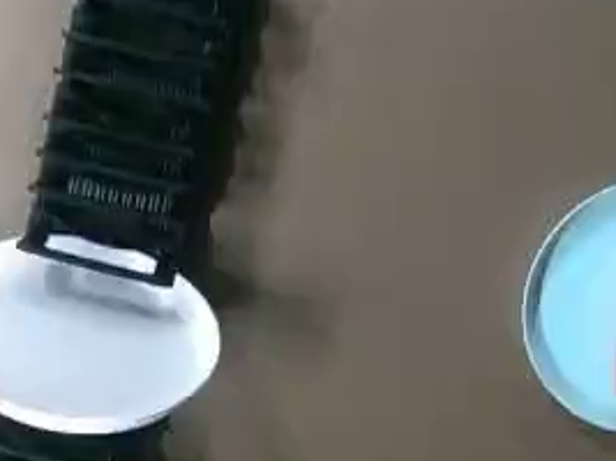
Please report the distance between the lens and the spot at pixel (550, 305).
26.5 inches.
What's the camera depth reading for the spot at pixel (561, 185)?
26.3 inches.
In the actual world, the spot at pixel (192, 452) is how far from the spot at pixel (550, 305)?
11.1 inches.
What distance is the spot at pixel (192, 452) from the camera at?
26.0 inches.
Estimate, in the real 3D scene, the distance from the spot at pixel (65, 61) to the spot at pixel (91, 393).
8.9 inches.
